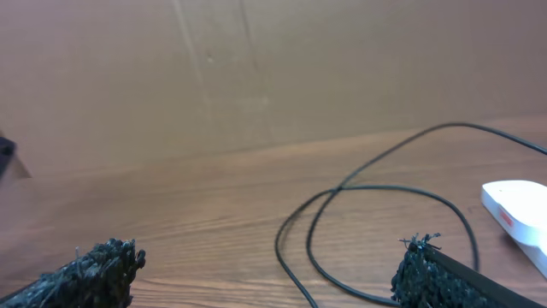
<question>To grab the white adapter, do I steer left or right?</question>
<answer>Right</answer>
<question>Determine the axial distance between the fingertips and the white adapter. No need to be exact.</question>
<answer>Around 0.19 m</answer>
